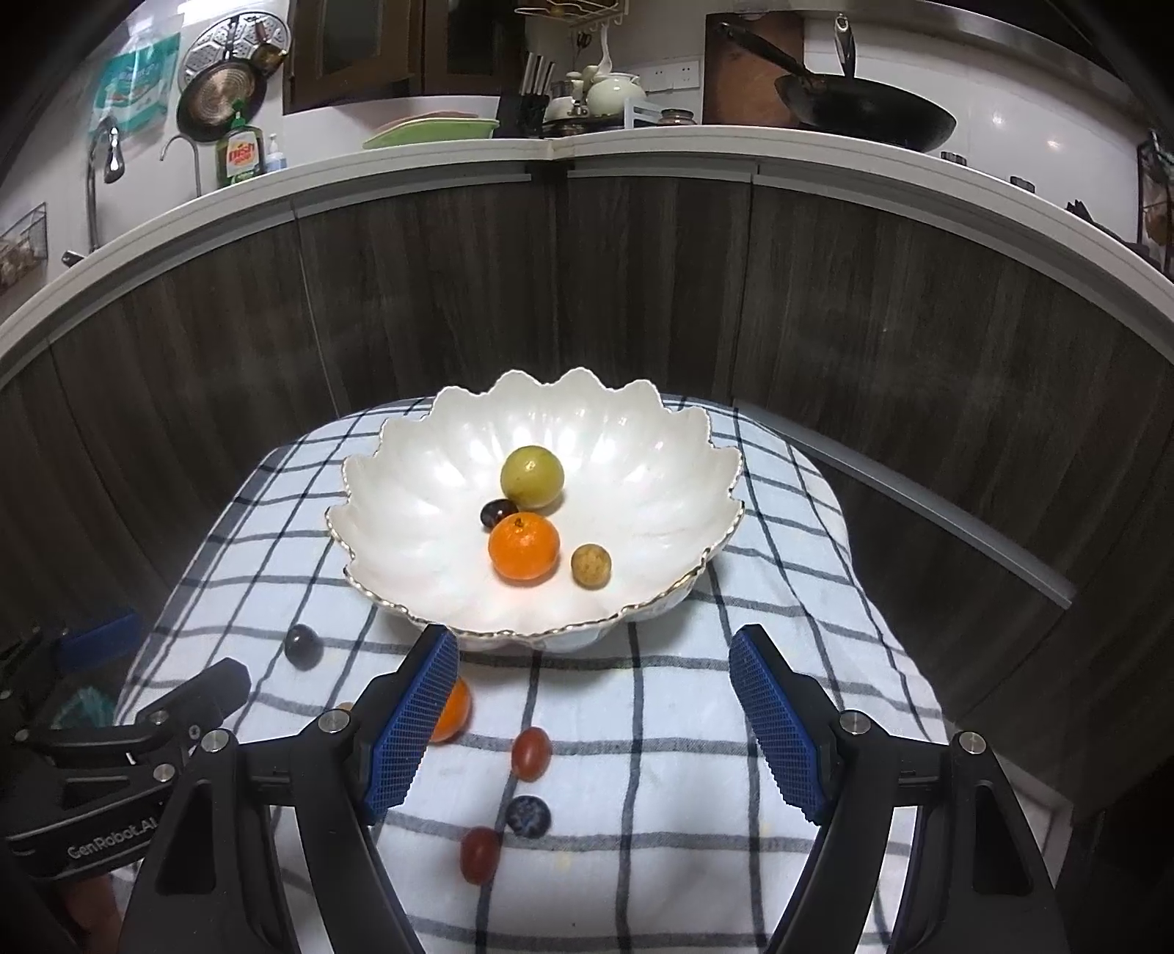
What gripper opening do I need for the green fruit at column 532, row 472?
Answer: 4.7 cm
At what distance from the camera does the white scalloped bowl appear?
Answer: 36.0 cm
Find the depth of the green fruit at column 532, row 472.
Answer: 32.2 cm
